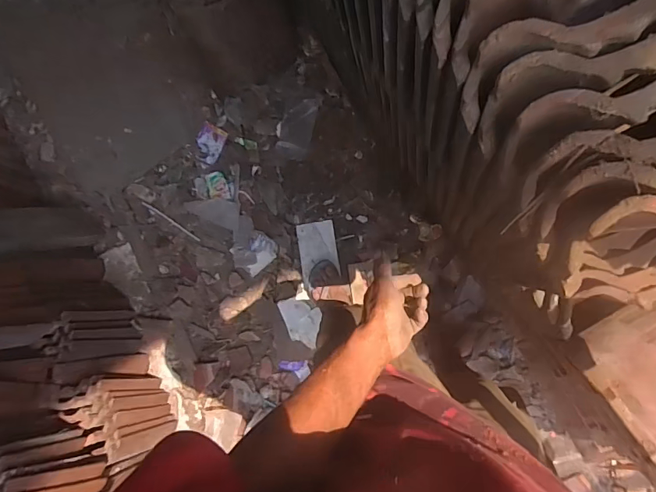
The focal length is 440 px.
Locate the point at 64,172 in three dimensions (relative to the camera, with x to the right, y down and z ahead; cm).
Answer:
(-87.6, -24.4, 155.0)

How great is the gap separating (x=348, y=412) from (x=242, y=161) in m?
1.104

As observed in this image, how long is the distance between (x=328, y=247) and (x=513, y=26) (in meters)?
1.019

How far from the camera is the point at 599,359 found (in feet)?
2.048

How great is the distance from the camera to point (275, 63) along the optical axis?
55.07 inches

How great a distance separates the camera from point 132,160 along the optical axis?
155.8cm

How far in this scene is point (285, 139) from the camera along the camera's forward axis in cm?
140.5

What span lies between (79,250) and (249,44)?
0.826 meters

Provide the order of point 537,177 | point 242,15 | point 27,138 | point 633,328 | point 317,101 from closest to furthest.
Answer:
point 537,177 < point 633,328 < point 242,15 < point 317,101 < point 27,138

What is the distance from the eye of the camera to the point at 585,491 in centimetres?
115.5

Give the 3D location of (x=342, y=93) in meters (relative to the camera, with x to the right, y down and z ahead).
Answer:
(0.046, -0.466, 1.356)

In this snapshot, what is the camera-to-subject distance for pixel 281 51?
137.5 centimetres

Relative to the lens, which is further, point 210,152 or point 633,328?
point 210,152

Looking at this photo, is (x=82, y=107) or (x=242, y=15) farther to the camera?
(x=82, y=107)

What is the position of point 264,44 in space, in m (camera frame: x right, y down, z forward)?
(-0.184, -0.595, 1.332)

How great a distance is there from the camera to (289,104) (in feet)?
4.642

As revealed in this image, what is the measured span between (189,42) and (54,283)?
79.2cm

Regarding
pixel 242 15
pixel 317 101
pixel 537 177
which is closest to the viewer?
pixel 537 177

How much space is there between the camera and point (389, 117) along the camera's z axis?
125.3cm

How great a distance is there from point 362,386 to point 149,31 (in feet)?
4.668

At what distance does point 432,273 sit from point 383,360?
808 mm

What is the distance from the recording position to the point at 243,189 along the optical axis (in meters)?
1.422
